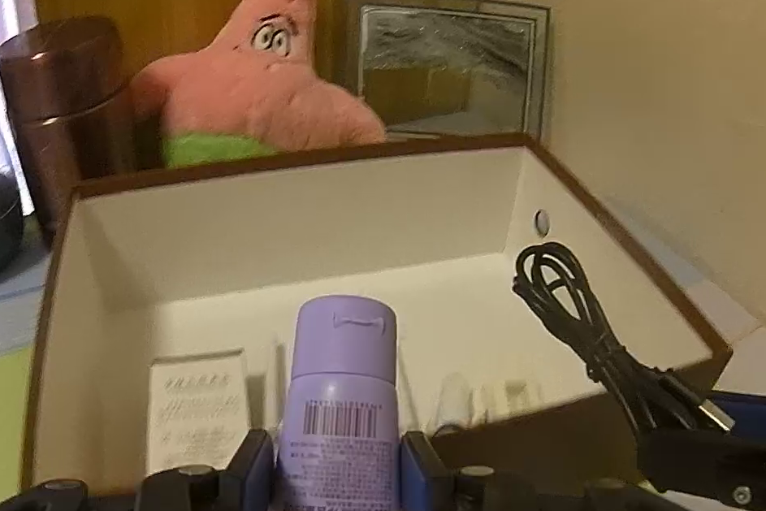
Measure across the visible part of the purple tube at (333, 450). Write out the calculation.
Actual span ~ 2.9 cm
Endpoints: (277, 449), (398, 453)
Span in the image = sqrt((398 - 277)**2 + (453 - 449)**2) = 121 px
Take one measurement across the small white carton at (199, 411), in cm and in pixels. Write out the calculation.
Actual span ~ 6.0 cm
Endpoints: (147, 416), (250, 408)
Span in the image = sqrt((250 - 147)**2 + (416 - 408)**2) = 103 px
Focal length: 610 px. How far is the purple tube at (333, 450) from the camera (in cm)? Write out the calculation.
Depth = focal length * actual span / span in the image = 610 * 2.9 / 121 = 14.6 cm
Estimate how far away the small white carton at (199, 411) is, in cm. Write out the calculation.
Depth = focal length * actual span / span in the image = 610 * 6.0 / 103 = 35.5 cm
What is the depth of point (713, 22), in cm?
41.3
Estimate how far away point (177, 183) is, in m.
0.398
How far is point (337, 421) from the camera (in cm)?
14.3
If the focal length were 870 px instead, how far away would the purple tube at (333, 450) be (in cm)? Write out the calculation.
Depth = focal length * actual span / span in the image = 870 * 2.9 / 121 = 20.9 cm
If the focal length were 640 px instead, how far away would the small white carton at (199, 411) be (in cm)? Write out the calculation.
Depth = focal length * actual span / span in the image = 640 * 6.0 / 103 = 37.3 cm
